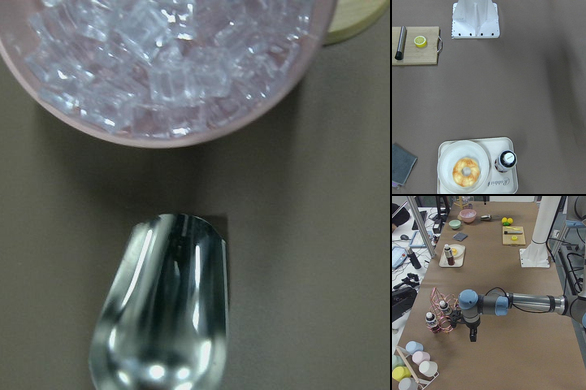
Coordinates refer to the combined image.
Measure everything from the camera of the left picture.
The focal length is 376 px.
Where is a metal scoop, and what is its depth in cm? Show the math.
Position in the image: (161, 309)
Edge pixels: (105, 301), (228, 301)
Apparent size = 228 - 105 = 123 px
Actual size ~ 9.5 cm
Distance from the camera = focal length * actual size / apparent size = 376 * 9.5 / 123 = 29.0 cm
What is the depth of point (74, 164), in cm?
30.9
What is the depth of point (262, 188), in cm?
30.7
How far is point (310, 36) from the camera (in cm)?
21.9
